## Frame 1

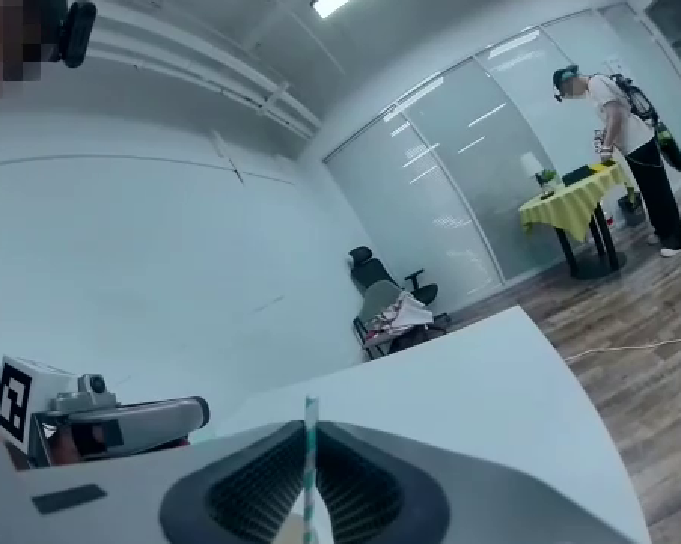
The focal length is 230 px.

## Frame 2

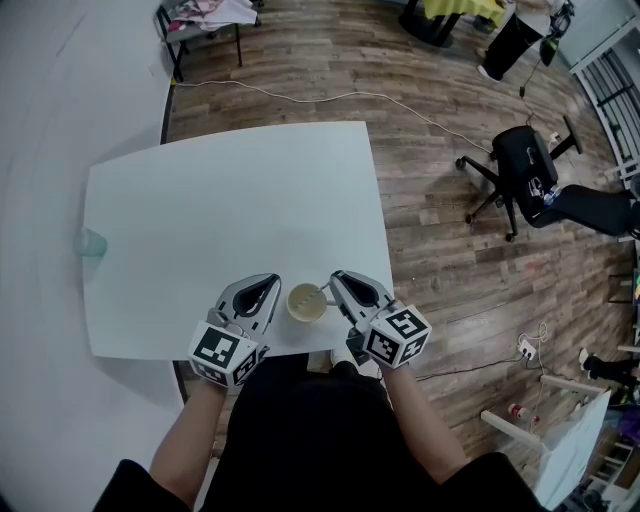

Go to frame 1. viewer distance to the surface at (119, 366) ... 0.50 m
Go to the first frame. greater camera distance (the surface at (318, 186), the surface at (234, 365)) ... The surface at (318, 186)
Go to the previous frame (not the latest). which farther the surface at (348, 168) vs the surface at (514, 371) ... The surface at (348, 168)
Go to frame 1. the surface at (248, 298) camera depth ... 1.10 m
